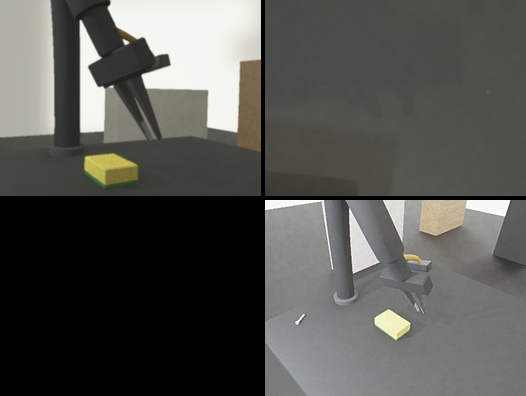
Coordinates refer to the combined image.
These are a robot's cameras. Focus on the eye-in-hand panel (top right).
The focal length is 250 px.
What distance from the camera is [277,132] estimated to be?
186mm

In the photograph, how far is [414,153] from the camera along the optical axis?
20.4 cm

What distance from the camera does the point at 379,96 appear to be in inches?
8.18

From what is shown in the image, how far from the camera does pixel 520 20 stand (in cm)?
25.2

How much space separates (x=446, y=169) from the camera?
0.677ft

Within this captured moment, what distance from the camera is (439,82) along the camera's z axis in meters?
0.221

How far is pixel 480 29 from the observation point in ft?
0.789

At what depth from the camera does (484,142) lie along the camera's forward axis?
8.58 inches
